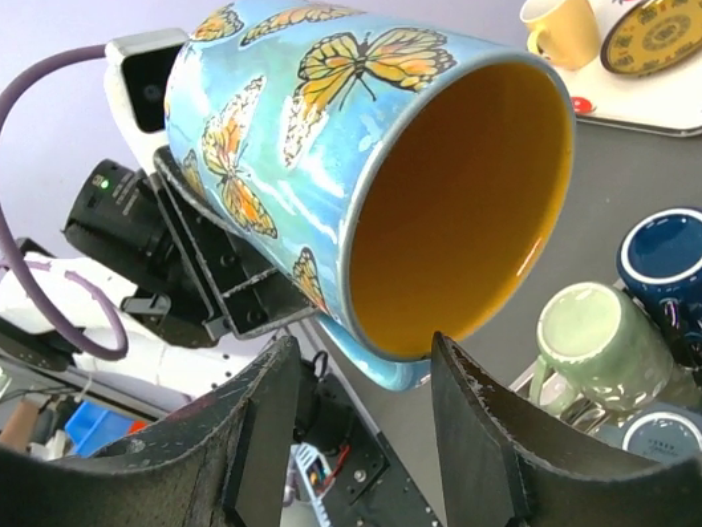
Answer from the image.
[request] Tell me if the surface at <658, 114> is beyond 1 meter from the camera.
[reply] Nope
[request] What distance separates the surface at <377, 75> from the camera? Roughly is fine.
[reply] 0.10 meters
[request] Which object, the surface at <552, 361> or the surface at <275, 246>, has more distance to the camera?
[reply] The surface at <552, 361>
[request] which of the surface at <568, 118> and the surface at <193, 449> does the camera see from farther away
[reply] The surface at <568, 118>
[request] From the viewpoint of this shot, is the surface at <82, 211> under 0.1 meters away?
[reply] Nope
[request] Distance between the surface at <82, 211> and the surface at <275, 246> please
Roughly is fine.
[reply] 0.23 meters
